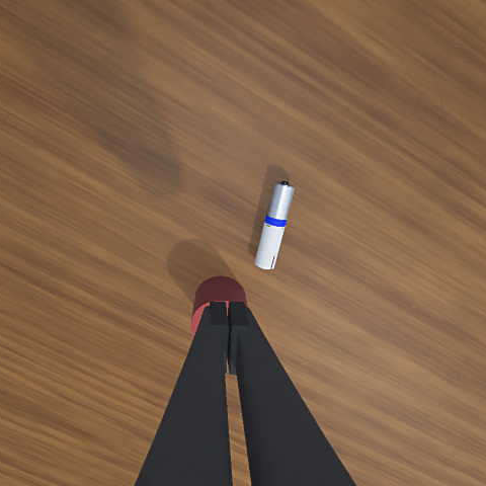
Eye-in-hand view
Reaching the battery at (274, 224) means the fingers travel 2.6cm right, 2.8cm up and 4.5cm forward.
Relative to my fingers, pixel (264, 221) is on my right.
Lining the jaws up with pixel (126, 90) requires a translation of 4.6cm left and 9.0cm up.
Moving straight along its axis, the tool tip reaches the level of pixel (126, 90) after 5.7cm.
